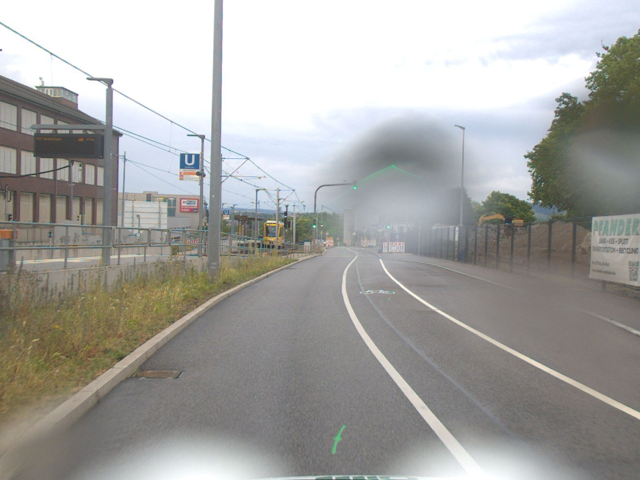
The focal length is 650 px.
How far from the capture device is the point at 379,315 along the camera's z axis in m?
12.6

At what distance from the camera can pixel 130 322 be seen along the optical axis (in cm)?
976

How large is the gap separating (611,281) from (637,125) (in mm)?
47645

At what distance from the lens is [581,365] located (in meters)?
7.64

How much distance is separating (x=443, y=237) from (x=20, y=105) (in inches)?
1960

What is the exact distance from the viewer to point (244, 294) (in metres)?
17.5

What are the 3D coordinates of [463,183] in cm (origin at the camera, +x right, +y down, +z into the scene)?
(910, -345, 4085)

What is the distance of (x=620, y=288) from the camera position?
1801 centimetres

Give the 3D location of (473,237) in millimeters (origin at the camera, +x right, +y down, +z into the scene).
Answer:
(8664, -155, 36317)

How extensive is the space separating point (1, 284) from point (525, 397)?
27.5 feet

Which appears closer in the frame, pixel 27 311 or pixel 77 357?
pixel 77 357

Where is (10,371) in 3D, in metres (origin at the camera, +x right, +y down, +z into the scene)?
(-3.01, 1.22, 6.35)

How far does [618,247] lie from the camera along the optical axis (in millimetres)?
17010

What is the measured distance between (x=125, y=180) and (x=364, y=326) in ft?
165

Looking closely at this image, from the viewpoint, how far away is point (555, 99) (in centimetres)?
7622

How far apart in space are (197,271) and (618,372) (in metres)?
14.4

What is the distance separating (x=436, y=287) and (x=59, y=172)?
70.6 m

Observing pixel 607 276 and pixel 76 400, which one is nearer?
pixel 76 400

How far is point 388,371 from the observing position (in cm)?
741

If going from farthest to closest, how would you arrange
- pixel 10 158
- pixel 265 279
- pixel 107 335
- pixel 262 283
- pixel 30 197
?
pixel 30 197
pixel 10 158
pixel 265 279
pixel 262 283
pixel 107 335

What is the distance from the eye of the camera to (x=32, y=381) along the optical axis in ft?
20.7

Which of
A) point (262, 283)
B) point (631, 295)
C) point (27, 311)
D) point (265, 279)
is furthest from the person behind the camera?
point (265, 279)
